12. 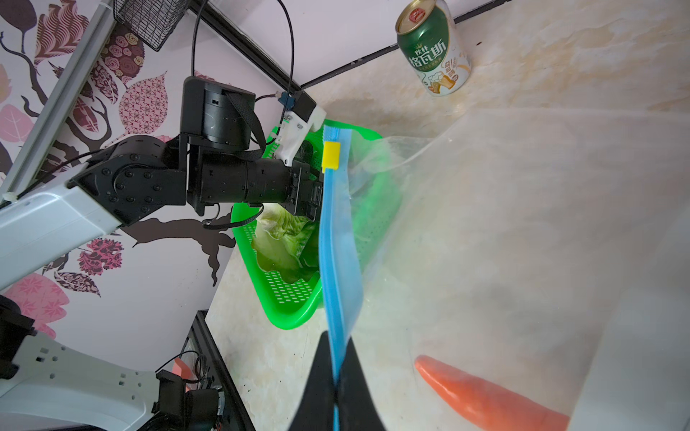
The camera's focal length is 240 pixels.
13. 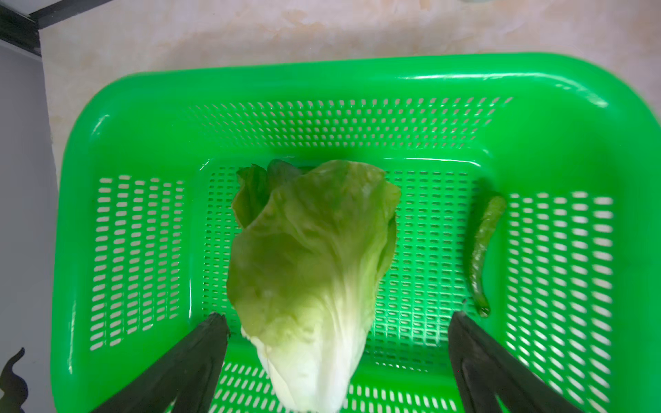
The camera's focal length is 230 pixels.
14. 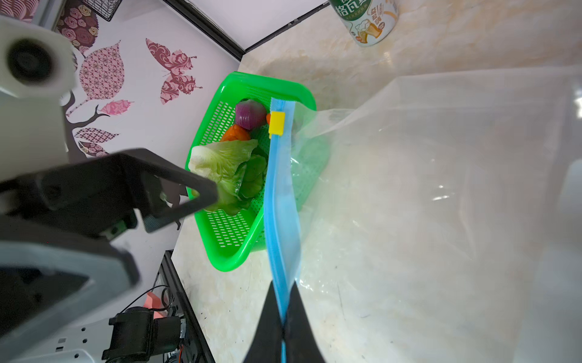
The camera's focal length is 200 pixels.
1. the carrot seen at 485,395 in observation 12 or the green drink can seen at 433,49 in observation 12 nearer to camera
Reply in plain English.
Pretty sure it's the carrot.
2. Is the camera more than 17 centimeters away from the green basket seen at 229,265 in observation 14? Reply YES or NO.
YES
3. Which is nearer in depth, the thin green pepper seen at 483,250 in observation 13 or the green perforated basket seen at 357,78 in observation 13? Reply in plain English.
The green perforated basket is in front.
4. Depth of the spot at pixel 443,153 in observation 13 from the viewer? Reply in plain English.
About 21.0 centimeters.
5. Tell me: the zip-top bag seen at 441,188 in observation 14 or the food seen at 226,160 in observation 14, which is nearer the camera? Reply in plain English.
The nearer one is the zip-top bag.
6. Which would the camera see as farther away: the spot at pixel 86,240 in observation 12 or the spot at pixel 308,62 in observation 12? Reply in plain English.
That's the spot at pixel 308,62 in observation 12.
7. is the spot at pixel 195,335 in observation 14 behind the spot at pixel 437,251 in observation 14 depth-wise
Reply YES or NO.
YES
